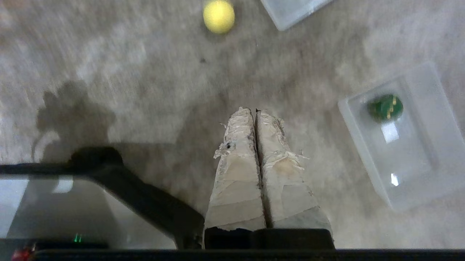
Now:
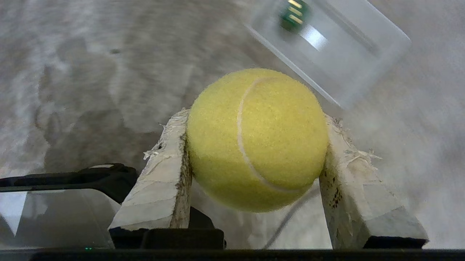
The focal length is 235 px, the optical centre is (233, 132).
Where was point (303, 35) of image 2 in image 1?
[383, 127]
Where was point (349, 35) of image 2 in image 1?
[420, 144]
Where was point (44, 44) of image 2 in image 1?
[138, 22]
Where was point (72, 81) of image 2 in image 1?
[148, 69]
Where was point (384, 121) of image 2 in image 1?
[413, 229]
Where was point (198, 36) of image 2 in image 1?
[289, 83]
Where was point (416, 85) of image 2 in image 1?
[455, 211]
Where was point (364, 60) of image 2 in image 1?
[422, 170]
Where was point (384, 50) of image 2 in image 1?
[444, 171]
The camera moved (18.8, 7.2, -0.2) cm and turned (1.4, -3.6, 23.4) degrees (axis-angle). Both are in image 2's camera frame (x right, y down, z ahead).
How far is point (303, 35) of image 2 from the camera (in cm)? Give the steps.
Same point in image 1: (383, 127)
Lens distortion: small
Without the rotation = (383, 127) rotated by (-1.4, 3.6, -23.4) degrees = (390, 68)
Parallax in x = 390 - 303 = 87 px
Pixels from centre = 390 - 233 = 157 px
Depth = (focal length * move right - pixels from centre * move ahead) / parallax = (235 * 18.8 - 157 * (-0.2)) / 87 = (4418 - (-31.4)) / 87 = 4449.4 / 87 = 51.1 cm
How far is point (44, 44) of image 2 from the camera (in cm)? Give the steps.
Same point in image 1: (138, 22)
Lens distortion: small
Without the rotation = (138, 22) rotated by (-1.4, 3.6, -23.4) degrees = (122, 74)
Parallax in x = 122 - 44 = 78 px
Pixels from centre = 122 - 233 = -111 px
Depth = (focal length * move right - pixels from centre * move ahead) / parallax = (235 * 18.8 - (-111) * (-0.2)) / 78 = (4418 - 22.2) / 78 = 4395.8 / 78 = 56.4 cm
